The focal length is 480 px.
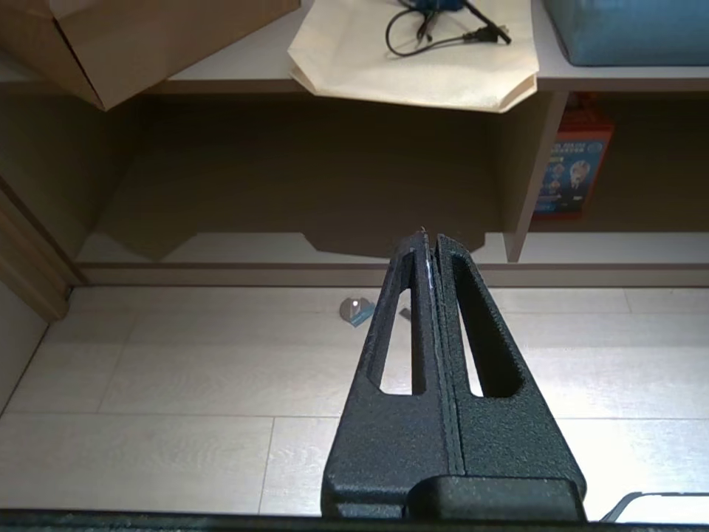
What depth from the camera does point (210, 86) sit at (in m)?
0.610

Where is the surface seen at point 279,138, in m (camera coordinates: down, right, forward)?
(-0.277, -0.159, 1.069)

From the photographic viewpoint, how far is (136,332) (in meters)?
0.893

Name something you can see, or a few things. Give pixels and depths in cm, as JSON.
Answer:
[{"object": "shoe shelf", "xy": [652, 247], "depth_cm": 83.0}]

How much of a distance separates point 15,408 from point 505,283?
0.857 metres

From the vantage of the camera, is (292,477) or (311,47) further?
(292,477)

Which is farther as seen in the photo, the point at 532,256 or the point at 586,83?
the point at 532,256

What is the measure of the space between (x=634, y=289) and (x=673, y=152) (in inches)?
12.96

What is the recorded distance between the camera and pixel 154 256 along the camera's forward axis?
0.902 meters

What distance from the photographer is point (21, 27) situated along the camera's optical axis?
566 mm

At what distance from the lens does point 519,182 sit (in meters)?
0.760

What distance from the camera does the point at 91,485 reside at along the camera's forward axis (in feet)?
2.424

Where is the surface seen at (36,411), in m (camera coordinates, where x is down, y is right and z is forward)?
(0.236, -0.514, 0.820)

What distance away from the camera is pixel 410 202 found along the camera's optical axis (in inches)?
36.63

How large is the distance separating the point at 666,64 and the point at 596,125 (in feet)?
0.636

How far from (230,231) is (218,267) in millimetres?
76

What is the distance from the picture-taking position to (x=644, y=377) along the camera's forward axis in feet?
2.502

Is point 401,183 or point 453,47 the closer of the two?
point 453,47
